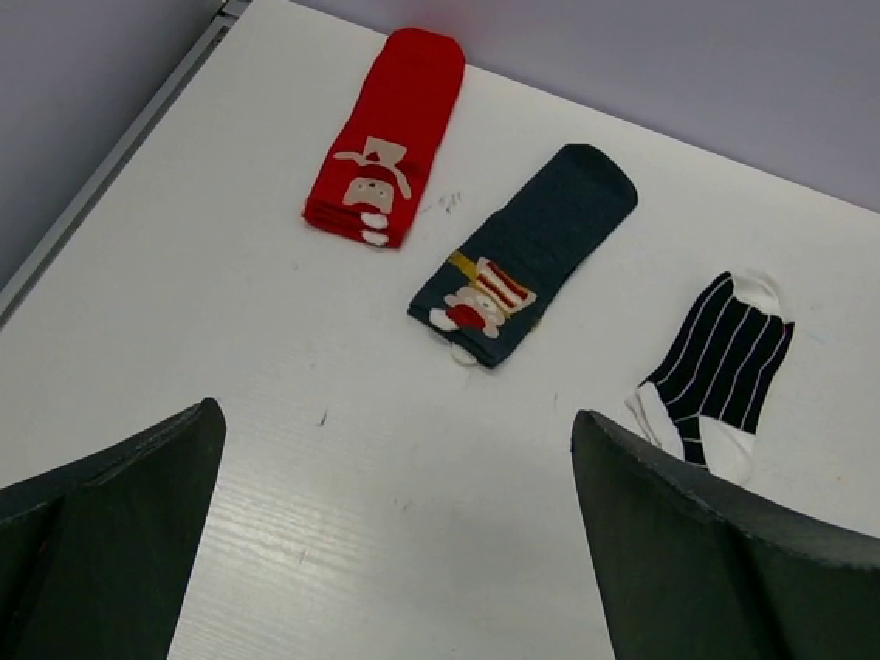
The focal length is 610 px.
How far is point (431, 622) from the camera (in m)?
0.36
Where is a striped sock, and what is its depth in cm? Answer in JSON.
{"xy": [718, 369], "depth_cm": 46.1}
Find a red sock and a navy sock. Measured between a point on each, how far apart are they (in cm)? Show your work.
Red sock: pixel (388, 129), depth: about 51.4 cm
Navy sock: pixel (524, 253), depth: about 47.8 cm
Offset in the image plane: about 15.6 cm
Depth offset = 51.4 - 47.8 = 3.6 cm
Straight-line distance = sqrt(offset in the image plane^2 + depth offset^2) = sqrt(15.6^2 + 3.6^2) = 16.0 cm
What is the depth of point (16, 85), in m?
0.40
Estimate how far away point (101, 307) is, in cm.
41.7
